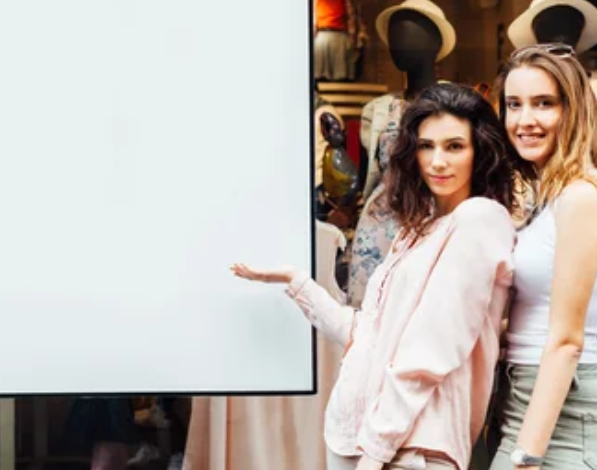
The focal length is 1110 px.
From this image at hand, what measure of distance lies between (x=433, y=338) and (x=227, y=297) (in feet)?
1.84

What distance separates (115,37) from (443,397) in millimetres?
1010

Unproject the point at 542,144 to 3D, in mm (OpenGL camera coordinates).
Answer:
(463, 173, -2154)

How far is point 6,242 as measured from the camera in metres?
2.36

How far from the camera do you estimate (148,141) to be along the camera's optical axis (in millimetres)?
2373

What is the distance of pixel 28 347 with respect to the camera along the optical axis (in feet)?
7.77

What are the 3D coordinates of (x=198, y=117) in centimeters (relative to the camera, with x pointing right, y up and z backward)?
(-22, 25, -237)

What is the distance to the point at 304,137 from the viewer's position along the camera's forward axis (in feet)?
7.77

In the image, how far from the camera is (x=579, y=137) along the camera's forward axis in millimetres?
2117

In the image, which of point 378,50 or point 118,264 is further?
point 378,50

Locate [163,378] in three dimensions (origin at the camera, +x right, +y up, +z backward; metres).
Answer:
(-0.29, -0.31, -2.41)

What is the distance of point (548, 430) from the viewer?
6.65ft

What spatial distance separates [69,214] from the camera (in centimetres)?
237

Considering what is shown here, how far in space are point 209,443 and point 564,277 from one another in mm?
1684

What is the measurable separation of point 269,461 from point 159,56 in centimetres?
148

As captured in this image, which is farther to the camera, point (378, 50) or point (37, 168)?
point (378, 50)

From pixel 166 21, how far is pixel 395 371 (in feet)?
2.94

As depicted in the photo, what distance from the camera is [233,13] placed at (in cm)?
235

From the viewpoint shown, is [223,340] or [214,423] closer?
[223,340]

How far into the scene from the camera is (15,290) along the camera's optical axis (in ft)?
7.75

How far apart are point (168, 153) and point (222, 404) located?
1.22 meters
